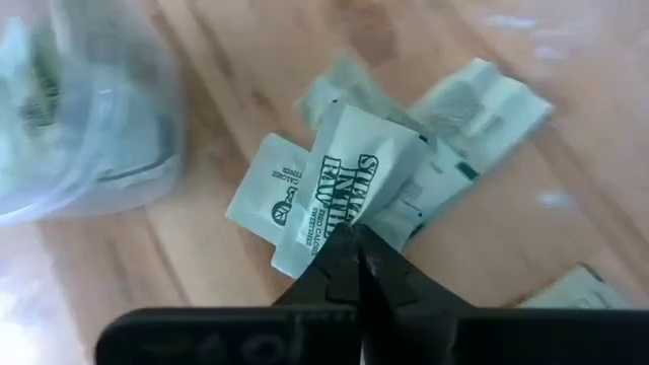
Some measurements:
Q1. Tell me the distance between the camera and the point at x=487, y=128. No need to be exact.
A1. 111 millimetres

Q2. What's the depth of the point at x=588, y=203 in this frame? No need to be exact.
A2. 106 millimetres

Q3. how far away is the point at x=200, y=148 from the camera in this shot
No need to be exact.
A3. 127 millimetres

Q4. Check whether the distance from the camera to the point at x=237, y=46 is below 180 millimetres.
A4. Yes

